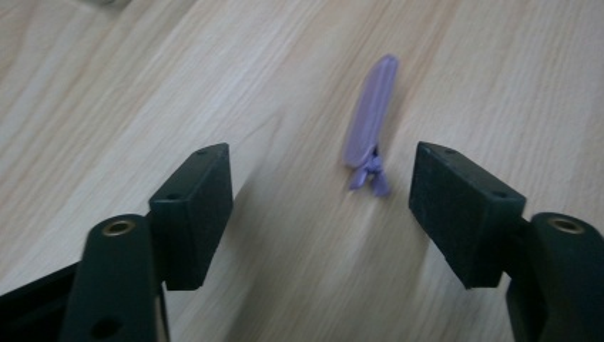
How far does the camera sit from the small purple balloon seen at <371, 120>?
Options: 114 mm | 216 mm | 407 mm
114 mm
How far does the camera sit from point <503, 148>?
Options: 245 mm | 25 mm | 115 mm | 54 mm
115 mm
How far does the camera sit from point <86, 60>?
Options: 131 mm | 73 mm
131 mm
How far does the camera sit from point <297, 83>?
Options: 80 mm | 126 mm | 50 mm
126 mm
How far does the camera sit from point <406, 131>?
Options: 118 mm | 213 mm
118 mm
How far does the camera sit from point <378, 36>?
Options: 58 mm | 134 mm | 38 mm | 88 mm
134 mm
